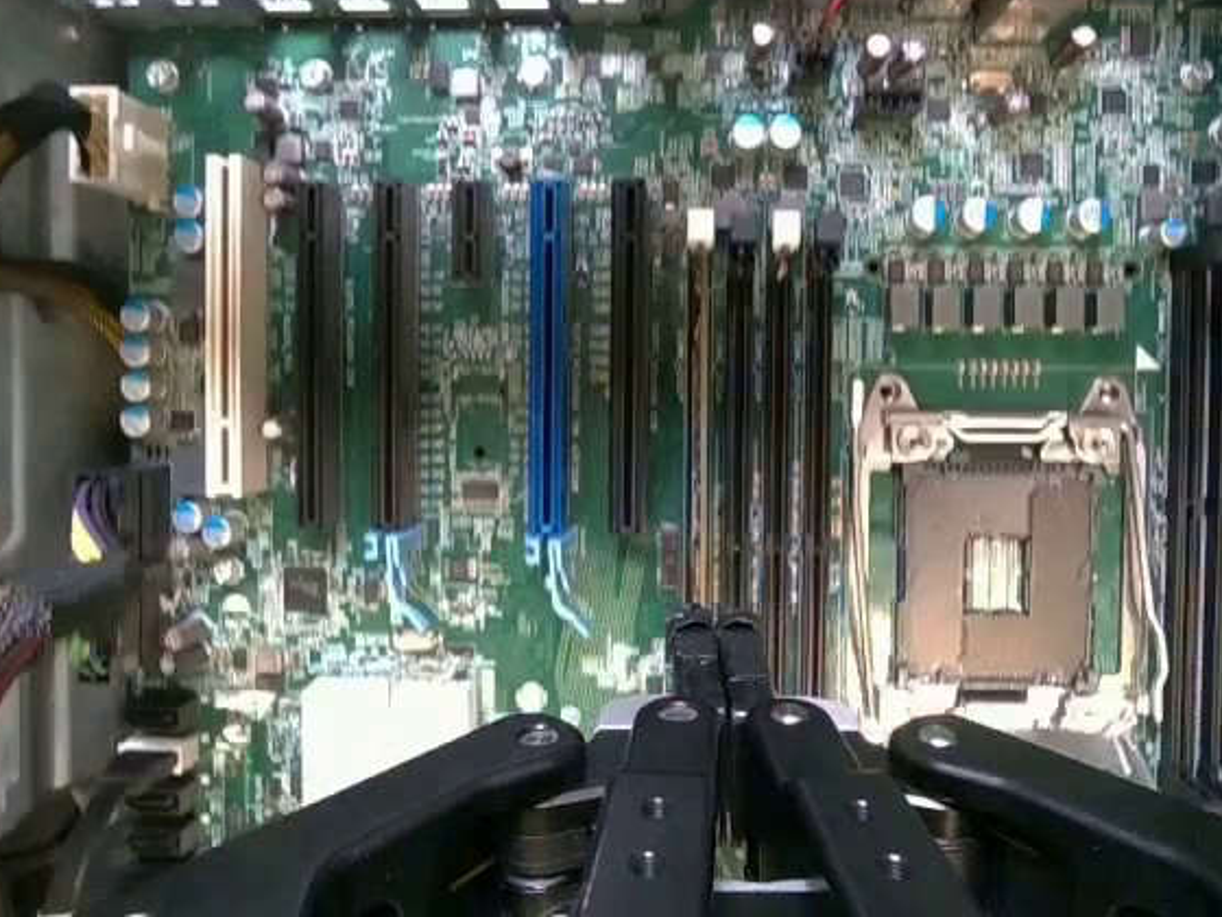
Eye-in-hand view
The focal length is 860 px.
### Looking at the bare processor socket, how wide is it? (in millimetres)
48 mm

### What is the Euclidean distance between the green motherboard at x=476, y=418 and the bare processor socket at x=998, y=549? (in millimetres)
140 mm

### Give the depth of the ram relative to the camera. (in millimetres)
223 mm

